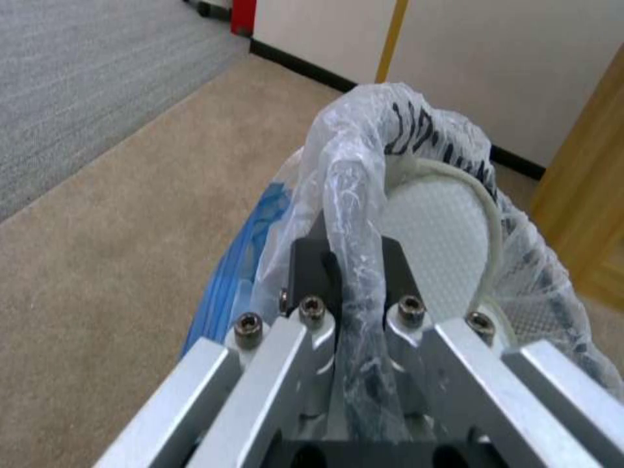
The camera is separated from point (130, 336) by 46 cm.
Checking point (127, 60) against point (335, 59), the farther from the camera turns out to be point (335, 59).
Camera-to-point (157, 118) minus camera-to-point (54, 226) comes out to 31 cm.
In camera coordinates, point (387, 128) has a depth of 14 cm.
